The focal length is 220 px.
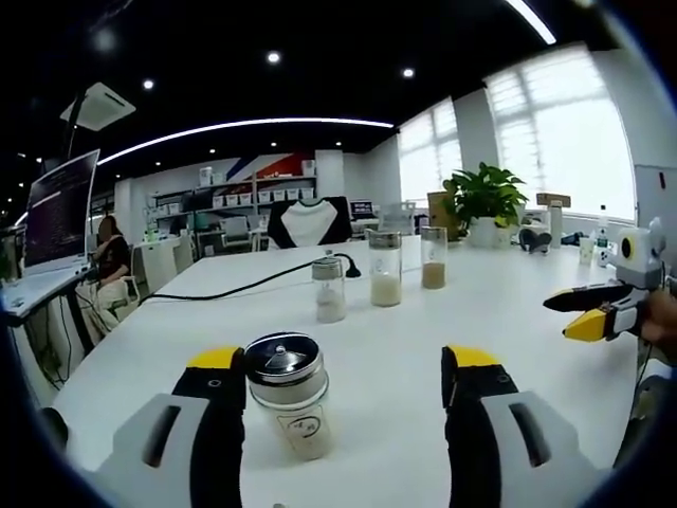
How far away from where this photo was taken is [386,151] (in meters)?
4.614

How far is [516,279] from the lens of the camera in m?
0.413

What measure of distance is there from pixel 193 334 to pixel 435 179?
12.169 ft

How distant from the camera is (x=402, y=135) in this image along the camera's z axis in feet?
12.900

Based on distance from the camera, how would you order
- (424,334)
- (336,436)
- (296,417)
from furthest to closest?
(424,334) > (336,436) > (296,417)

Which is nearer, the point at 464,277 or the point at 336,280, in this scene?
the point at 336,280

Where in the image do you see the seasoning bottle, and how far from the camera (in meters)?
(288,394), 0.093 meters

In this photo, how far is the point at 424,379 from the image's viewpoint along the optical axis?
7.23 inches

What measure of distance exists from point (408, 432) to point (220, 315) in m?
0.345

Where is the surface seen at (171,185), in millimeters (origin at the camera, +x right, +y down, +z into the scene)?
(-4248, -1631, 4029)

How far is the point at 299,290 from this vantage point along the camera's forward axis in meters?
0.465

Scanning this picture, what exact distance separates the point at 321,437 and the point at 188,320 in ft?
1.091

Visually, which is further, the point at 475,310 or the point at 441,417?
the point at 475,310

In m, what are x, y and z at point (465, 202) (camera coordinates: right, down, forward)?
(0.513, -0.212, 0.834)

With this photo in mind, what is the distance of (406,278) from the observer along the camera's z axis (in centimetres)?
51.0

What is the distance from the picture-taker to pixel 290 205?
1.246 meters

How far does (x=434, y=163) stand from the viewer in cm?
323.3

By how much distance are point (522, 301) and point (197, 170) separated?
5981 millimetres
